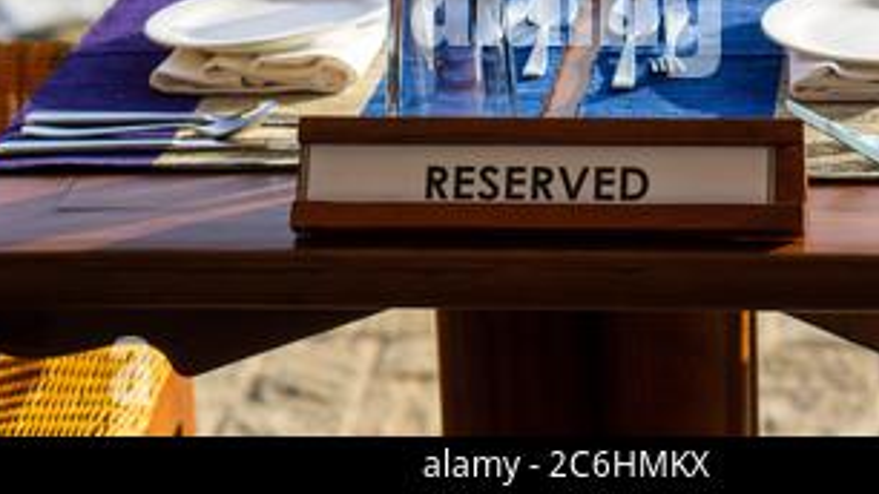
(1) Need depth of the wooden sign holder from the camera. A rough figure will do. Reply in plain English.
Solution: The camera depth at the wooden sign holder is 2.0 m.
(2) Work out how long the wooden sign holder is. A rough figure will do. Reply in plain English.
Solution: The span of the wooden sign holder along its longest direction is 0.3 m.
